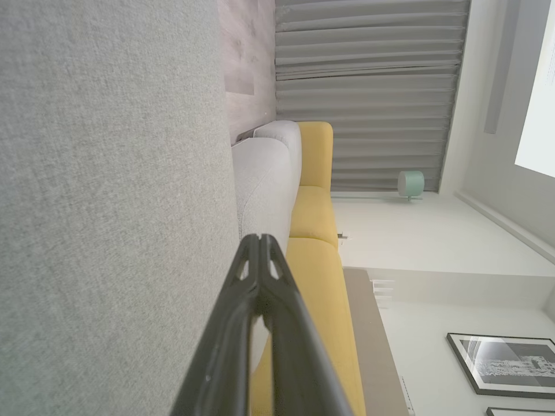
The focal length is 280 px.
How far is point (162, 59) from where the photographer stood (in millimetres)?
206

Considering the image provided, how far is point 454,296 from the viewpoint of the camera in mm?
1999

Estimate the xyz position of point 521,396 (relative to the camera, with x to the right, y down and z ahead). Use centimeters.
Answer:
(118.3, 91.1, 133.8)

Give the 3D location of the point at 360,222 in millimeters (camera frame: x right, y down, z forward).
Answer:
(795, 139, 2780)

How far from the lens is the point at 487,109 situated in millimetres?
3113

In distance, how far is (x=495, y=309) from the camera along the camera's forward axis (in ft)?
6.437

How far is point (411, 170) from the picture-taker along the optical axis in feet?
10.464

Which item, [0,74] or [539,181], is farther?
[539,181]

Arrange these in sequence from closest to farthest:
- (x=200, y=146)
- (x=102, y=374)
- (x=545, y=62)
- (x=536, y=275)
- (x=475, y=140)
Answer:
1. (x=102, y=374)
2. (x=200, y=146)
3. (x=536, y=275)
4. (x=545, y=62)
5. (x=475, y=140)

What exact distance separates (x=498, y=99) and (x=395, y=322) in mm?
2592

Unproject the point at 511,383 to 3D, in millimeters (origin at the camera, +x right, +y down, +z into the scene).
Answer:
(1170, 874, 1386)

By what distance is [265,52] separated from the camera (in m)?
2.648

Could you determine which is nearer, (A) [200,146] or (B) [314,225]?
(A) [200,146]

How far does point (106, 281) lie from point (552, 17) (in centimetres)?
353.4

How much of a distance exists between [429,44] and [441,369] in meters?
3.112

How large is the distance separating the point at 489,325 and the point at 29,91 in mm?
2401

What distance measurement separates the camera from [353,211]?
3054 millimetres

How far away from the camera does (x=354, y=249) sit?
2262mm

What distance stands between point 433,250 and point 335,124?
1.853 metres

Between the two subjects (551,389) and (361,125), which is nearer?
(551,389)

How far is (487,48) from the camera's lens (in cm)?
301.1

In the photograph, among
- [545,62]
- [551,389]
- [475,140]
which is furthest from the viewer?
[475,140]

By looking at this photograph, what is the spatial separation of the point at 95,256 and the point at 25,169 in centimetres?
5.5
